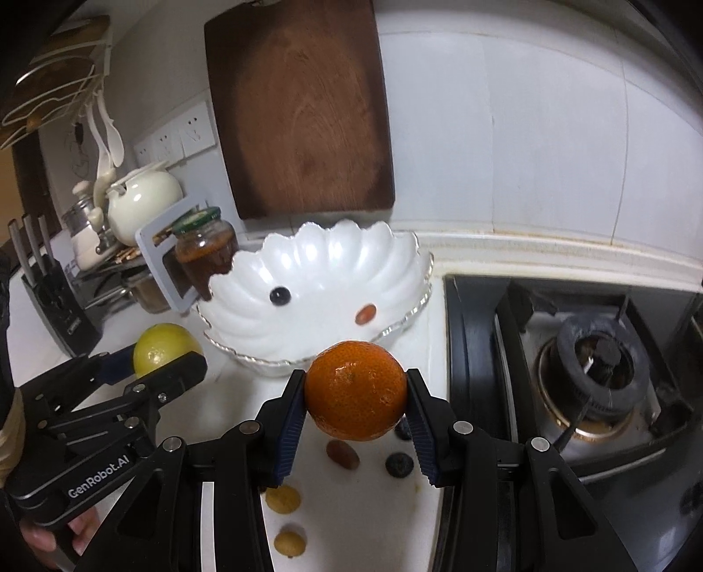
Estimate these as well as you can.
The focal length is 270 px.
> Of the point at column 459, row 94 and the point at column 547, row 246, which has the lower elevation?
the point at column 547, row 246
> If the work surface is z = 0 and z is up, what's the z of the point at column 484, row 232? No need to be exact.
approx. 4 centimeters
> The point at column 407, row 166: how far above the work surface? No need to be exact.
approx. 15 centimeters
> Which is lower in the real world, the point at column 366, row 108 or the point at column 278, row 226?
the point at column 278, row 226
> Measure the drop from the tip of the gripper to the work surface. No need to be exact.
approx. 11 centimeters
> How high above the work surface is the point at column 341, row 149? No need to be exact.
approx. 18 centimeters
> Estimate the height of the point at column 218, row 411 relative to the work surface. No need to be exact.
approx. 0 centimeters
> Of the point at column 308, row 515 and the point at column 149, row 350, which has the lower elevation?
the point at column 308, row 515
